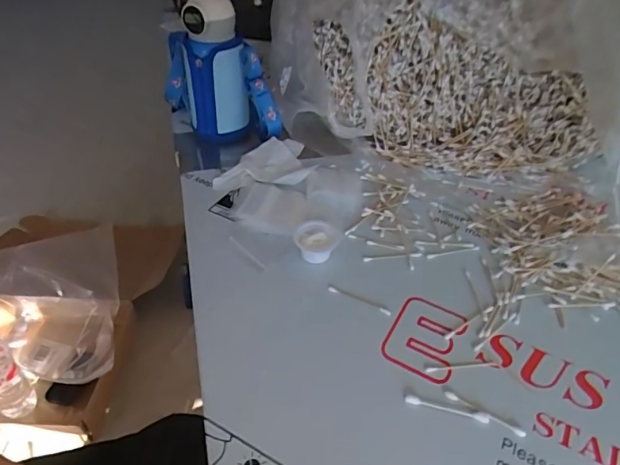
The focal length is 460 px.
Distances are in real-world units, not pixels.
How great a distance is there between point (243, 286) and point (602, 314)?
392 millimetres

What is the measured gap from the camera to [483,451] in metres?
0.383

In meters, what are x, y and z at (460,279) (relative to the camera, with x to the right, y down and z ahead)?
(0.171, 0.054, 0.523)

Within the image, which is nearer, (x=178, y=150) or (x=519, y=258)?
(x=519, y=258)

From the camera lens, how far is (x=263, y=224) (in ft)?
1.880

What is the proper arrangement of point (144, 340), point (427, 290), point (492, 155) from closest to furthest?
point (427, 290) < point (492, 155) < point (144, 340)

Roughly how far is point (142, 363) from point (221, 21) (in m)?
0.673

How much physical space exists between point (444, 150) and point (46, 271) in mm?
832

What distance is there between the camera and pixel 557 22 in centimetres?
65.6

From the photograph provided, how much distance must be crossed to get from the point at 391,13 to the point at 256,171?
30.3cm

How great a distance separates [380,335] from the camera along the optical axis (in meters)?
0.467

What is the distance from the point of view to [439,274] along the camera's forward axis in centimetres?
52.8

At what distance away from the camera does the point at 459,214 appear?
0.610 meters

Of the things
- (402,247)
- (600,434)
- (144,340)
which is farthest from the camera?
(144,340)

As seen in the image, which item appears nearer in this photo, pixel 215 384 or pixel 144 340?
pixel 215 384

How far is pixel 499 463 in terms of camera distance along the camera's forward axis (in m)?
0.378

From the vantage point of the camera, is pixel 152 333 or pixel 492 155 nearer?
pixel 492 155

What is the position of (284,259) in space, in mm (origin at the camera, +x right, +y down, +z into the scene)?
(-30, 31, 536)

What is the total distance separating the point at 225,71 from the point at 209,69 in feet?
0.089

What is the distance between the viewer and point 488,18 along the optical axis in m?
0.641

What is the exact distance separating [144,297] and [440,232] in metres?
0.687

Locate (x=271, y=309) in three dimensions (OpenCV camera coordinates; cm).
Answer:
(-4.2, 8.2, 49.4)

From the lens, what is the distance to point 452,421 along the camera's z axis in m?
0.401
